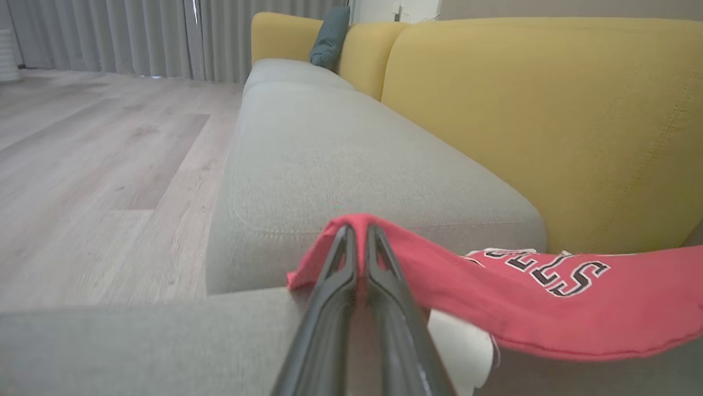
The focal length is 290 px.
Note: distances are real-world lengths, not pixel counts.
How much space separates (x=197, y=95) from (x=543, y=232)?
2649 millimetres

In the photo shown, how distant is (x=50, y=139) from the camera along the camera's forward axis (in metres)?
1.289

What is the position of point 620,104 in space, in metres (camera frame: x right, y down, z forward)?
(0.426, -0.150, 0.434)

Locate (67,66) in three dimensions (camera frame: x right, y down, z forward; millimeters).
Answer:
(-2678, -1240, 2676)

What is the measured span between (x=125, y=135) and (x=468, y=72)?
1.579 meters

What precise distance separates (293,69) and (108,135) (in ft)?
3.271

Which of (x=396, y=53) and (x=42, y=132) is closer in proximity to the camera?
(x=396, y=53)

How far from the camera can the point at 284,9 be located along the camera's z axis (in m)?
2.950

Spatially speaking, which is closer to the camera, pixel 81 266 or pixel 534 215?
pixel 534 215

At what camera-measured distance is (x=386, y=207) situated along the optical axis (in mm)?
414

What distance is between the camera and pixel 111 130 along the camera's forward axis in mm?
1475

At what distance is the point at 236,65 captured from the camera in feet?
10.073

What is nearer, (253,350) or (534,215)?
(253,350)

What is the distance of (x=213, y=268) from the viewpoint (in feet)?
1.238

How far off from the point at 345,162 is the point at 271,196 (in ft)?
0.487

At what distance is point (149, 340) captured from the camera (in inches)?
6.97

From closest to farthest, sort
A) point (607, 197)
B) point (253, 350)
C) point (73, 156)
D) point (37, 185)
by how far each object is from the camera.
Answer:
point (253, 350) < point (607, 197) < point (37, 185) < point (73, 156)

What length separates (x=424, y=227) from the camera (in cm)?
40.9

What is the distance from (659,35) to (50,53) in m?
4.054

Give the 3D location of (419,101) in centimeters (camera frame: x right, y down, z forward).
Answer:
(24.1, -34.1, 102.6)

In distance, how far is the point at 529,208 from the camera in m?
0.517

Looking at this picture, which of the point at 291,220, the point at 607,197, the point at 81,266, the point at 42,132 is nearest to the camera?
the point at 291,220

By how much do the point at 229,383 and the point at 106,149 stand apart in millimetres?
1539
